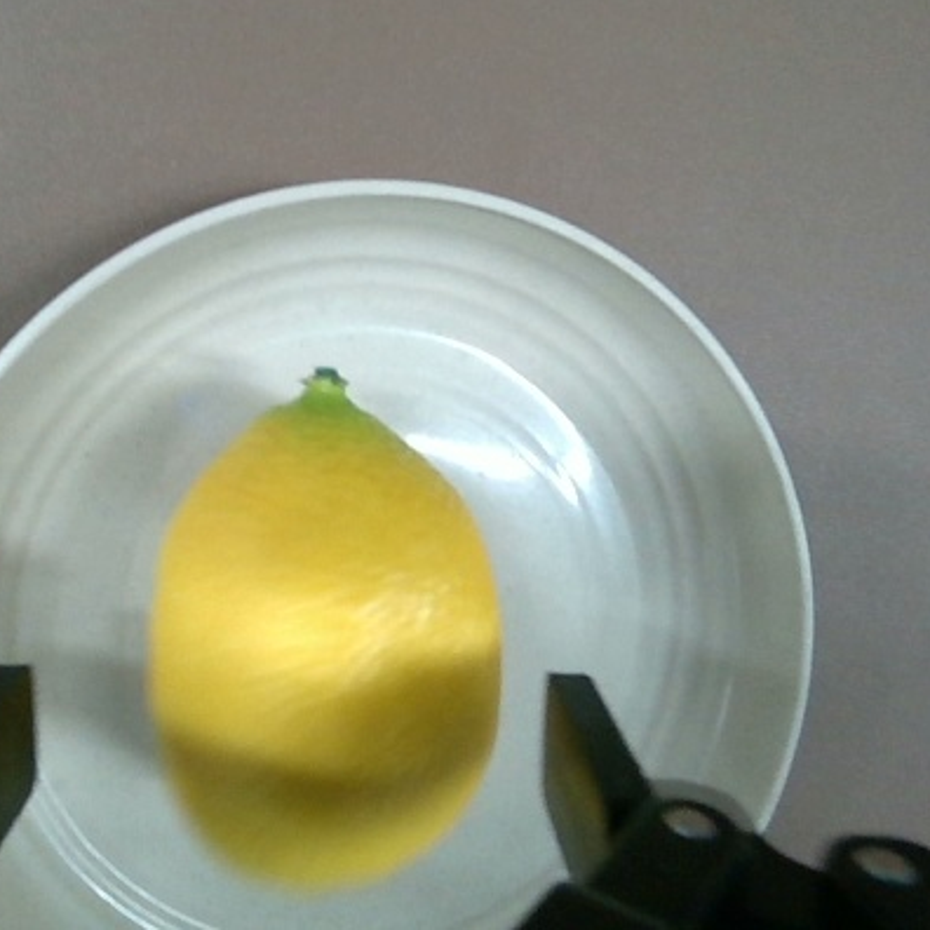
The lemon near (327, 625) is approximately 7.6 centimetres in width.
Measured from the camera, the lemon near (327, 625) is 15.4 centimetres away.
